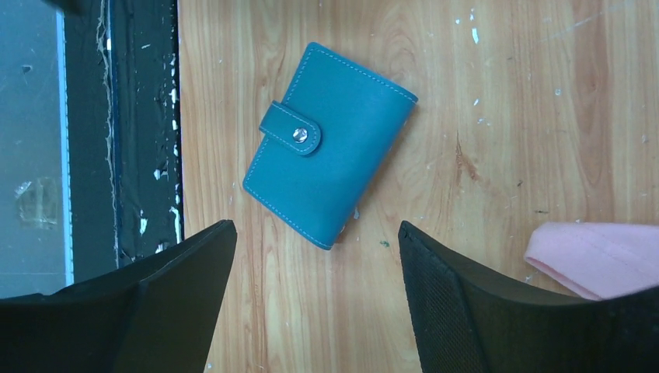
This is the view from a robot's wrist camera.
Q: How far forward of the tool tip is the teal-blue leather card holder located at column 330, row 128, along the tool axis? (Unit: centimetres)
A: 7.2 cm
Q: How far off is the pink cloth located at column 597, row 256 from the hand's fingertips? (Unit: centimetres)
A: 14.1 cm
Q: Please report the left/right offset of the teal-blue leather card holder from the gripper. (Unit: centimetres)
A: 0.8 cm right
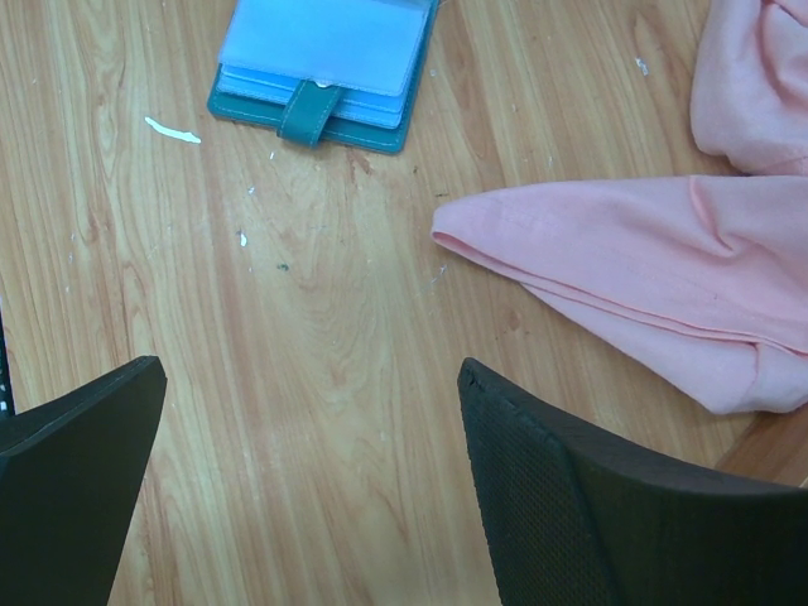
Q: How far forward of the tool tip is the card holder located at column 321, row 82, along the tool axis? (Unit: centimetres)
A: 17.0 cm
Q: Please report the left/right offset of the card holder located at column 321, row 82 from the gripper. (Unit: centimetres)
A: 0.3 cm right
